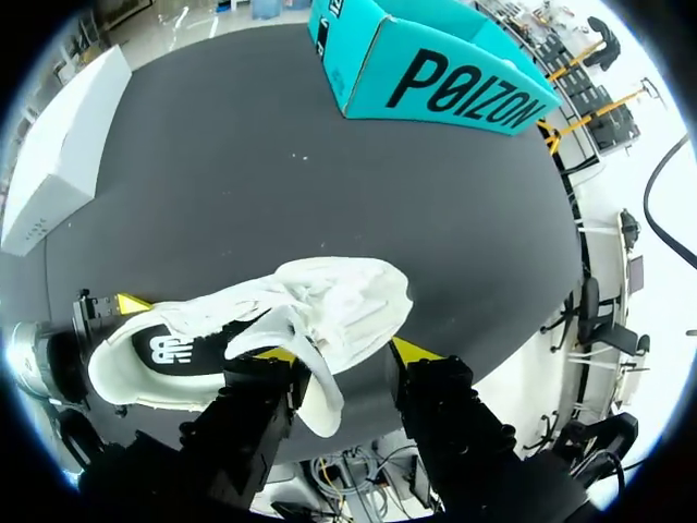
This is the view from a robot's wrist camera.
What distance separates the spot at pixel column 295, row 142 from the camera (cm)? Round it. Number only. 24
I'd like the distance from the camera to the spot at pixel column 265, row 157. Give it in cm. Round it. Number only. 23
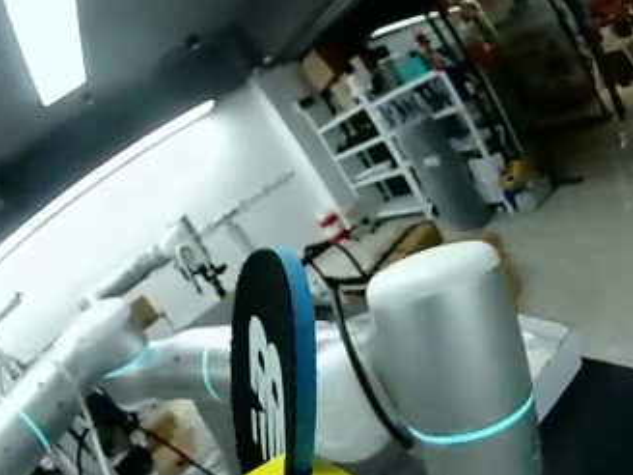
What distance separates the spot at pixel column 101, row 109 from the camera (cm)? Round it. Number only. 442
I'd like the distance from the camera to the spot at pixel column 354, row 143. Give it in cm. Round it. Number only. 513
